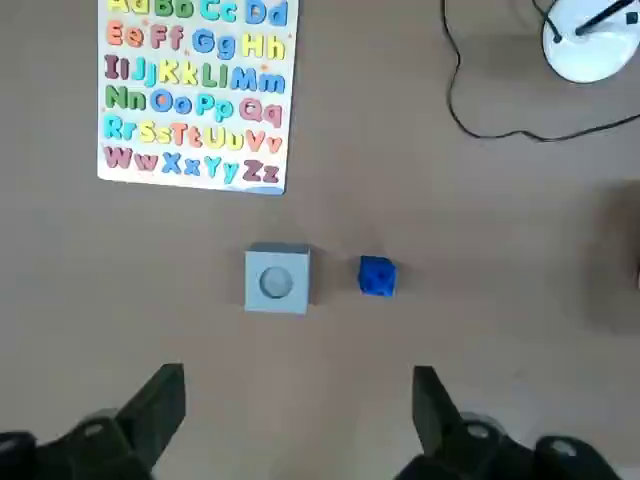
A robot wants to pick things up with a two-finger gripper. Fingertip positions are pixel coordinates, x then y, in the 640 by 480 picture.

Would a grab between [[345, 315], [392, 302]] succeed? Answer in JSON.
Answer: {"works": false, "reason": "misses"}

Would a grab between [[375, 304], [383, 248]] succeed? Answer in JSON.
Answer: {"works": true}

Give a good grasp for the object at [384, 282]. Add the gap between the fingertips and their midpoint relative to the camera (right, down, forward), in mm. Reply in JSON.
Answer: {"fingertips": [[355, 275], [399, 279]], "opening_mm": 66, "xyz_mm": [84, 47, 585]}

